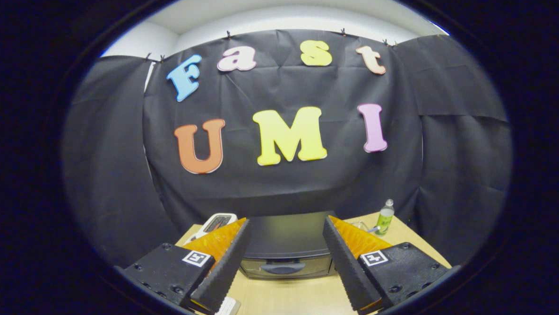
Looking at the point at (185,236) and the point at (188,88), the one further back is the point at (188,88).
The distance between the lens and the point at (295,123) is 73 cm.
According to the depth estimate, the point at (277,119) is 73 cm from the camera.
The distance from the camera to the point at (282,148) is 73 cm.
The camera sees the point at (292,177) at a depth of 73 cm.
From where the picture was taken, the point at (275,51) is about 71 cm away.
